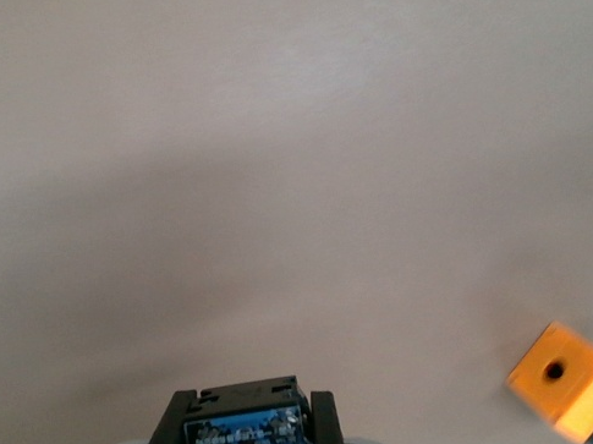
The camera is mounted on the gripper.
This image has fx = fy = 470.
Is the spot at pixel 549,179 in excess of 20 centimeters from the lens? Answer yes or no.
yes
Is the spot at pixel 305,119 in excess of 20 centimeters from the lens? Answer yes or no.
yes
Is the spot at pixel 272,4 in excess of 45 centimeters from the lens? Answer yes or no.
no
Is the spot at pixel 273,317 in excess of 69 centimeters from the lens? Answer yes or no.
no
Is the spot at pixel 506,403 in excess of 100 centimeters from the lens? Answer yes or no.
no
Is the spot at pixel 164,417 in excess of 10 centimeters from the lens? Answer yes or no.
yes
